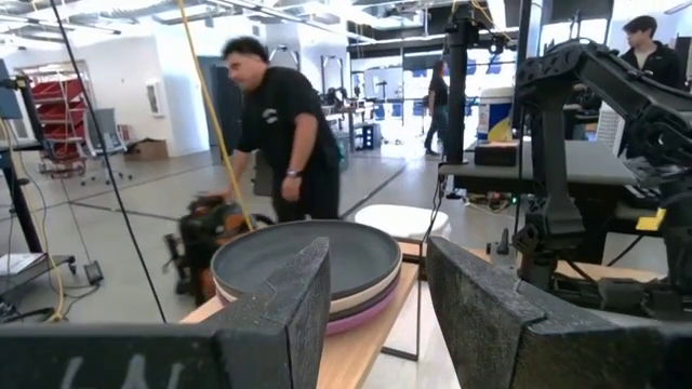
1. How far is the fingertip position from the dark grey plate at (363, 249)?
29.2 cm.
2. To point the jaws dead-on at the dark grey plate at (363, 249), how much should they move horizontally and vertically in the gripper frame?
Right by 0.6 cm, down by 13.5 cm.
